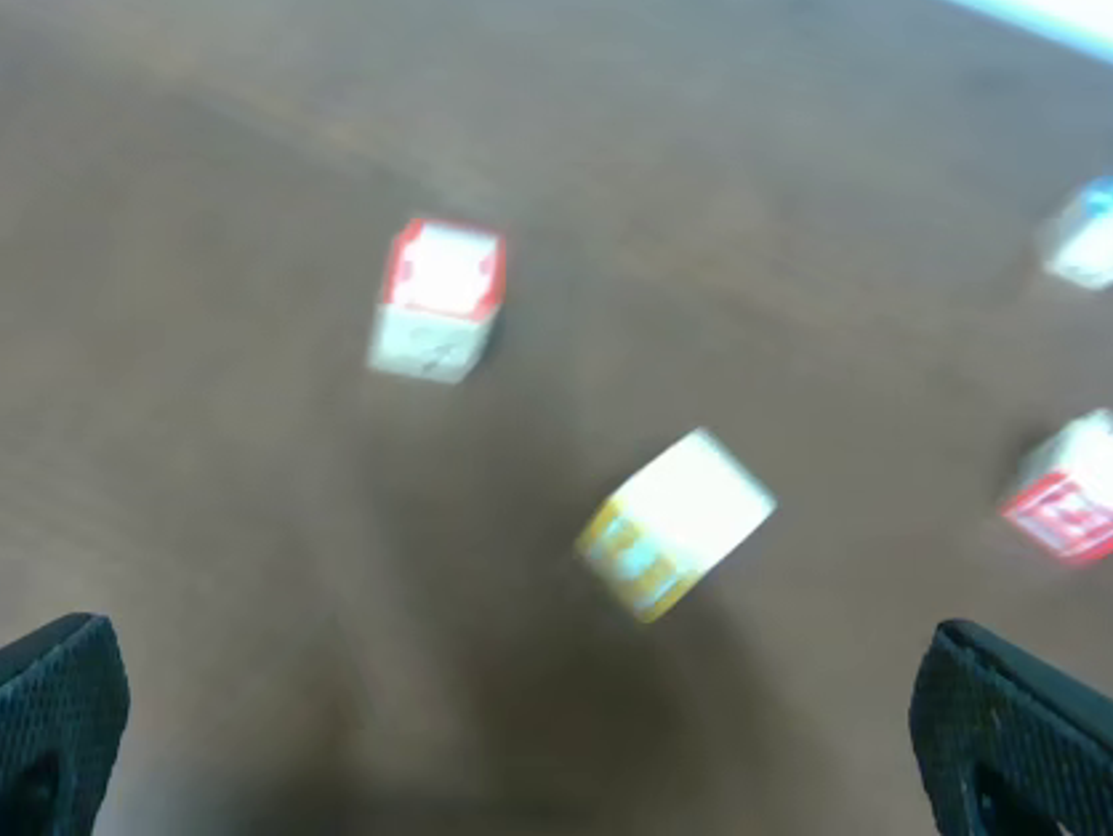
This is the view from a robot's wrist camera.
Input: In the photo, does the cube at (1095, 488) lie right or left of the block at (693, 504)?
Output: right
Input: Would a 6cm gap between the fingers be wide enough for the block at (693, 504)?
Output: yes
